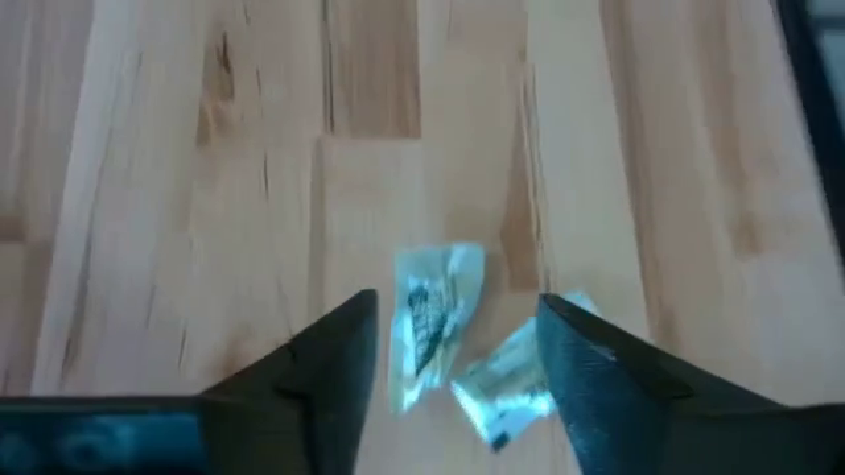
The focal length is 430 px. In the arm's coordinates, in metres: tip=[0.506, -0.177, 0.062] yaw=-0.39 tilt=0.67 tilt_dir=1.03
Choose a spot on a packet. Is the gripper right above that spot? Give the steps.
Packet: at (439, 271)
Spot straight below the gripper: (439, 334)
Error right in the image ~ -0.001 m
Error up in the image ~ 0.022 m
Image right, in the arm's axes = (cos(yaw), sin(yaw)) = (cos(-0.39), sin(-0.39)) = (0.925, -0.380)
Image up, in the arm's axes = (-sin(yaw), cos(yaw)) = (0.380, 0.925)
Move = error right * image right + error up * image up = -0.001 * (0.925, -0.380) + 0.022 * (0.380, 0.925) = (0.007, 0.021) m
Goal = tip + move = (0.506, -0.177) + (0.007, 0.021) = (0.513, -0.156) m
Length of the move = sqrt(0.007**2 + 0.021**2) = 0.022 m
Lined up (within 0.02 m)? 0.022 >= 0.02, so no
